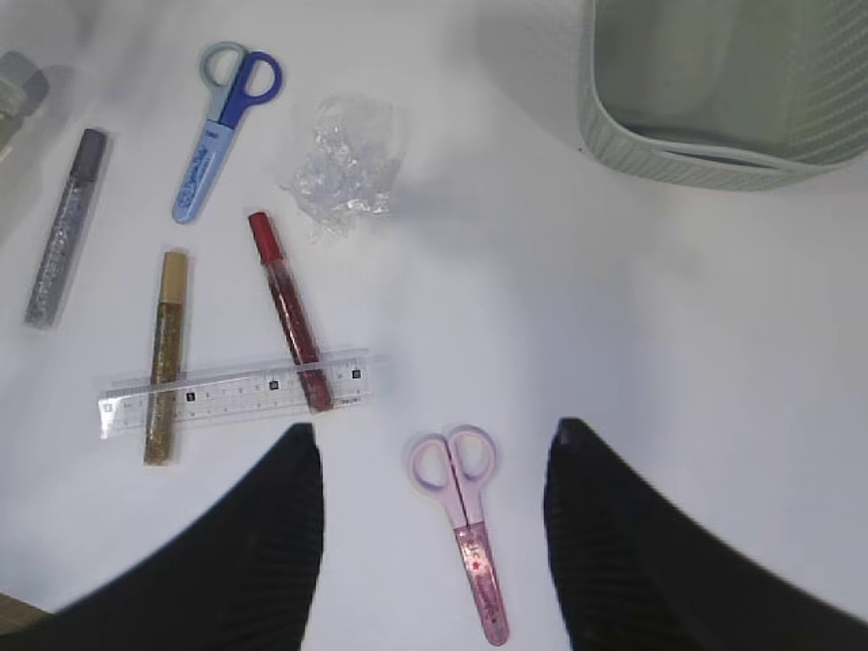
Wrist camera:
Question: Tell me which way, left or right, the TCP should go for the pink scissors at x=464, y=522.
Answer: Right, judging by the image.

Question: Up or down in my own frame, to aim at the pink scissors at x=464, y=522?
Answer: Head down to aim at the pink scissors at x=464, y=522.

Question: what is distance of the pink scissors at x=464, y=522 to the camera
Answer: Roughly 393 millimetres from the viewpoint.

